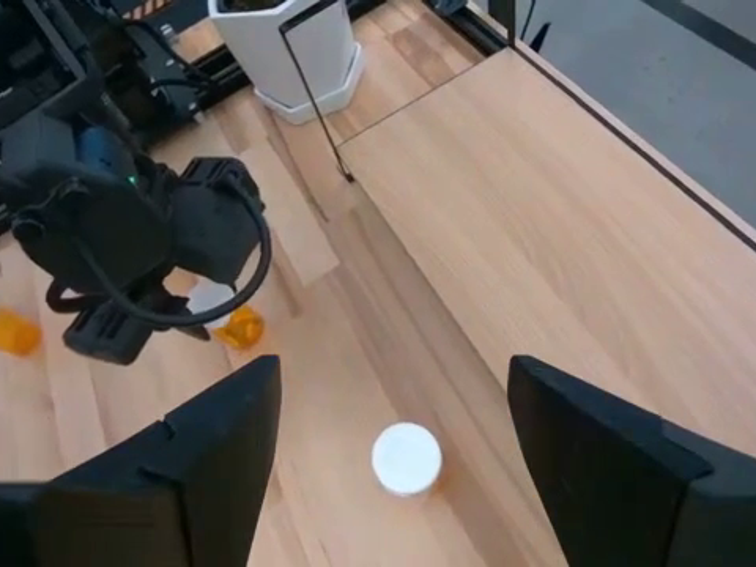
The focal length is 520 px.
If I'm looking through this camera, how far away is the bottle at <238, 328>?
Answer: Looks like 45.3 centimeters.
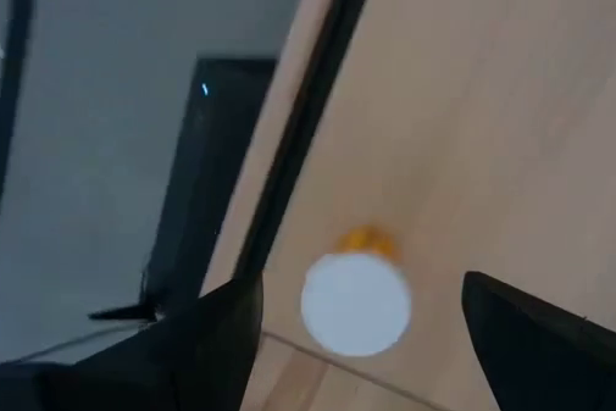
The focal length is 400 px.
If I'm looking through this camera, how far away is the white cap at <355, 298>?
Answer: Looks like 16.0 centimeters.
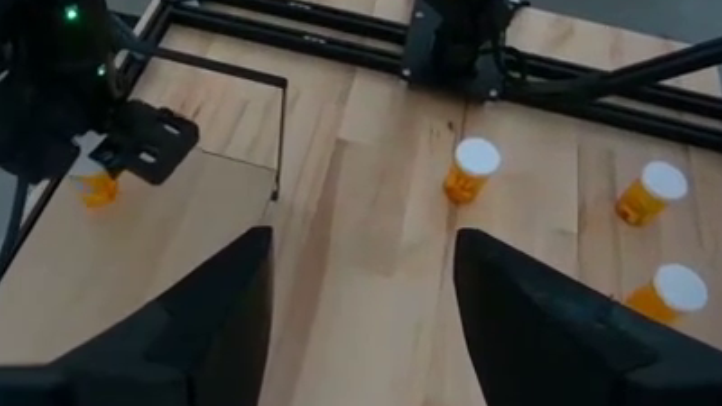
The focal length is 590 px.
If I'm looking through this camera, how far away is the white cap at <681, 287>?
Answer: Looks like 52.4 centimeters.
